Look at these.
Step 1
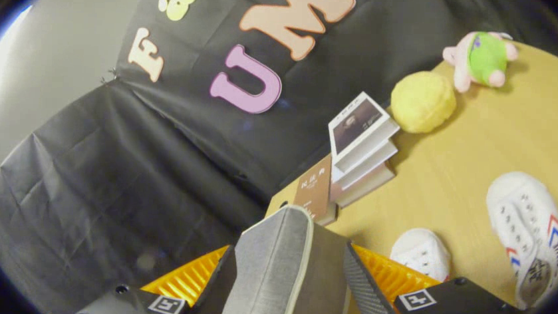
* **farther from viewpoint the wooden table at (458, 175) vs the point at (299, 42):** The point at (299, 42)
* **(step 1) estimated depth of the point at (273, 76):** 851 mm
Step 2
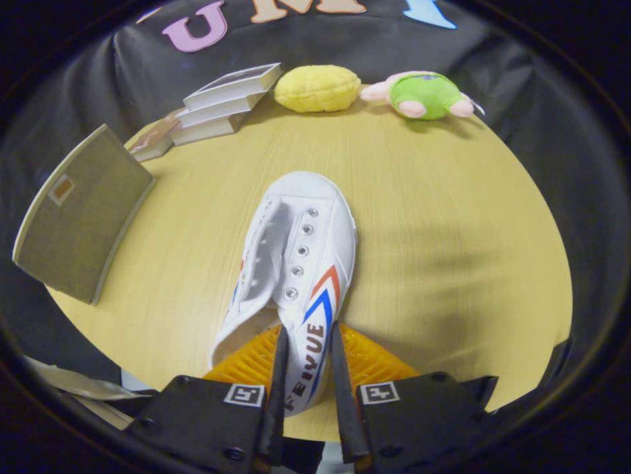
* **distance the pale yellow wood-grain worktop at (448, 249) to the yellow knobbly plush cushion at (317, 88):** 354 mm
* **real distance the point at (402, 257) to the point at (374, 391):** 153 mm
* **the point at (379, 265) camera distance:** 196 mm
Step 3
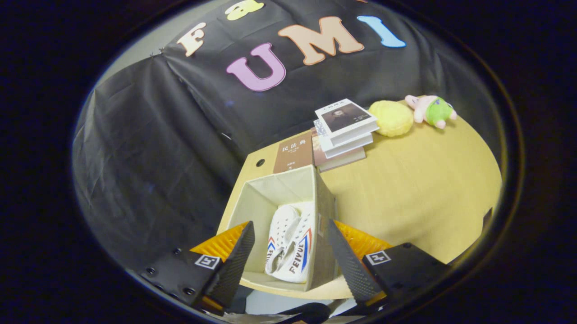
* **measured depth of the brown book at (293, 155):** 589 mm
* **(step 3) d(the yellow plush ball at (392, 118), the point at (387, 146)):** 114 mm
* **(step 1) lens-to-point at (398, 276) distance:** 87 mm
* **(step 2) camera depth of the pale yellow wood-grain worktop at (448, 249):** 195 mm
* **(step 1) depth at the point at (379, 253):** 337 mm
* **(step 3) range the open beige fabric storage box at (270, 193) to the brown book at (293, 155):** 233 mm
